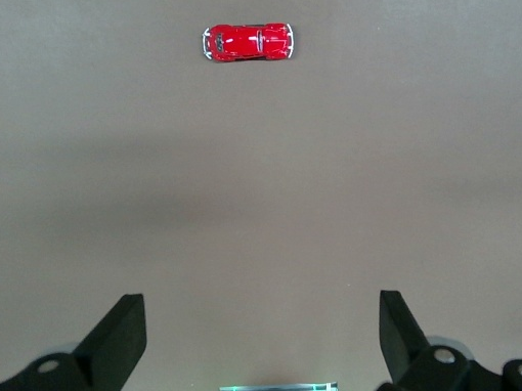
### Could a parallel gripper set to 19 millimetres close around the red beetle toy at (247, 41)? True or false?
false

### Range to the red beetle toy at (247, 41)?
0.499 metres

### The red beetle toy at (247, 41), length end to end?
0.117 metres

